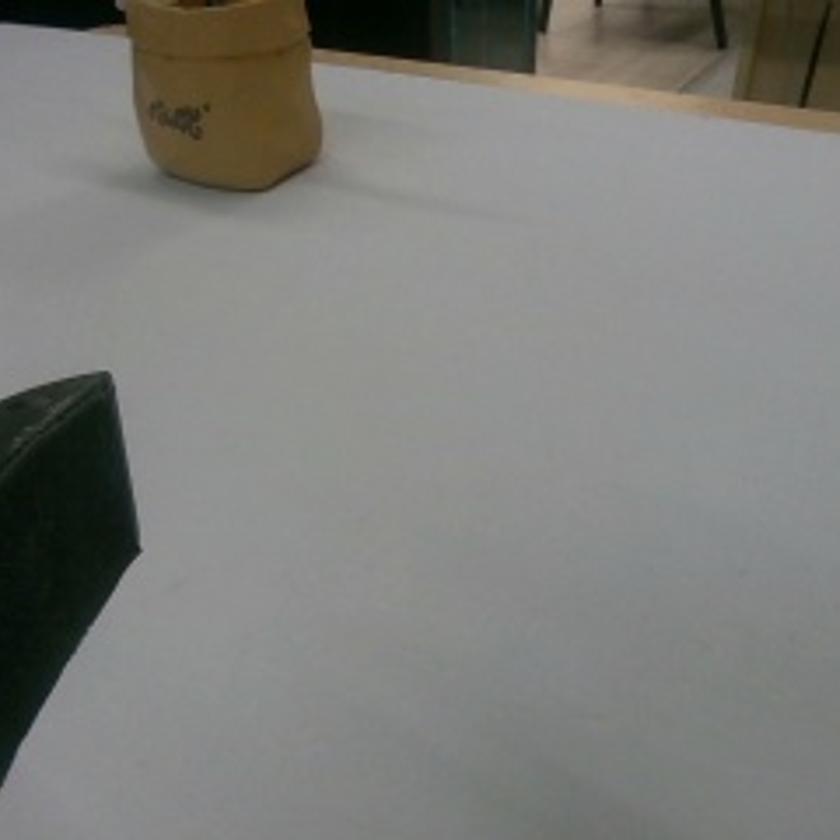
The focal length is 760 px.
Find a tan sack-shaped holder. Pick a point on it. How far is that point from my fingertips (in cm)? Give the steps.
Where the fingertips would meet: at (503, 463), depth ~ 11.2 cm
Tan sack-shaped holder: at (225, 110), depth ~ 32.5 cm
Ahead = object depth - fingertip depth = 32.5 - 11.2 = 21.3 cm
Right of the fingertips ~ -10.2 cm
Down from the fingertips ~ -13.9 cm
Total distance = sqrt(ahead**2 + right**2 + down**2) = sqrt(21.3**2 + (-10.2)**2 + (-13.9)**2) = 27.4 cm
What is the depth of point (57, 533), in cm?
7.6
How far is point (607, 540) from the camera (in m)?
0.181
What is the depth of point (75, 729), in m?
0.150
